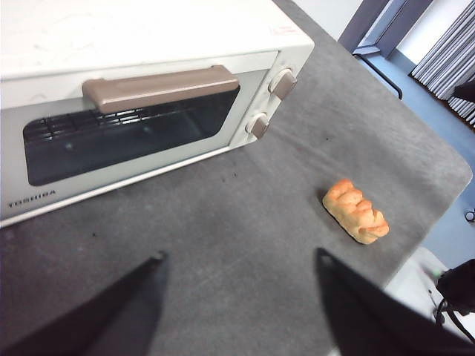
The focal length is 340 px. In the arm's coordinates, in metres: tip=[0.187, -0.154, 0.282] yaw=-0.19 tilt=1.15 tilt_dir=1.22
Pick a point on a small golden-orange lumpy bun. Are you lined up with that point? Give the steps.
Small golden-orange lumpy bun: at (355, 211)
Where the gripper would land if it went straight down: below the image
Error right in the image ~ 0.258 m
Error up in the image ~ 0.256 m
Image right, in the arm's axes = (cos(yaw), sin(yaw)) = (cos(-0.19), sin(-0.19)) = (0.982, -0.189)
Image up, in the arm's axes = (-sin(yaw), cos(yaw)) = (0.189, 0.982)
Move = error right * image right + error up * image up = 0.258 * (0.982, -0.189) + 0.256 * (0.189, 0.982) = (0.302, 0.203) m
Goal = tip + move = (0.187, -0.154) + (0.302, 0.203) = (0.489, 0.049) m
Distance to move = sqrt(0.302**2 + 0.203**2) = 0.364 m
Lined up (within 0.02 m)? 0.364 >= 0.02, so no
